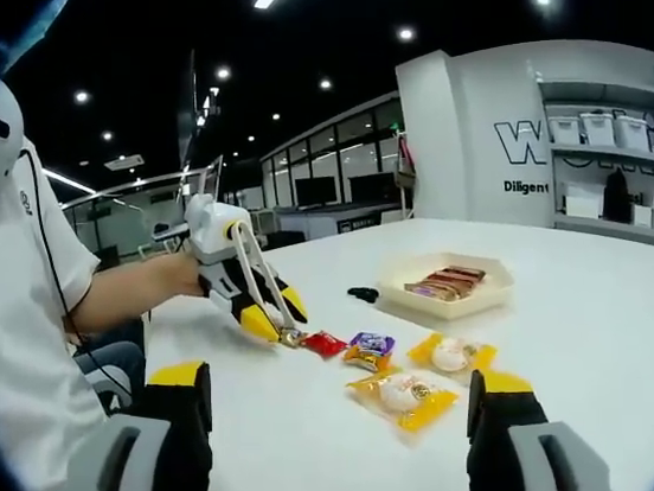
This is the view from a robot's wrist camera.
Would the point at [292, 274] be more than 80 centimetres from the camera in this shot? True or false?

False.

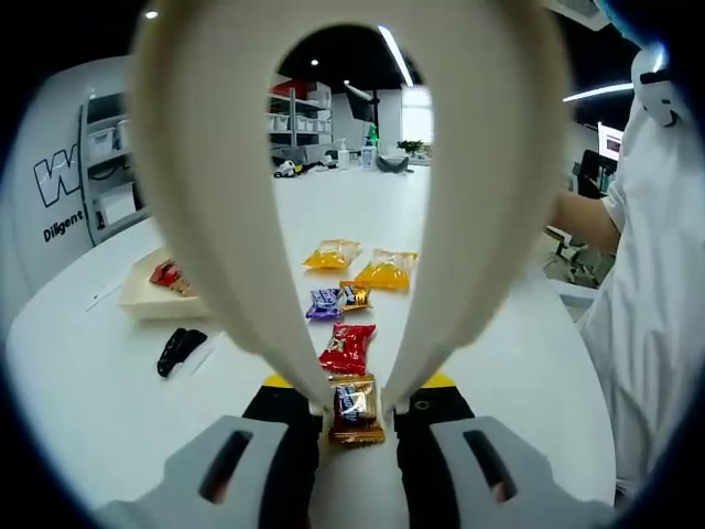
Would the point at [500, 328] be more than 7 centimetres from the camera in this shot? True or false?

True.

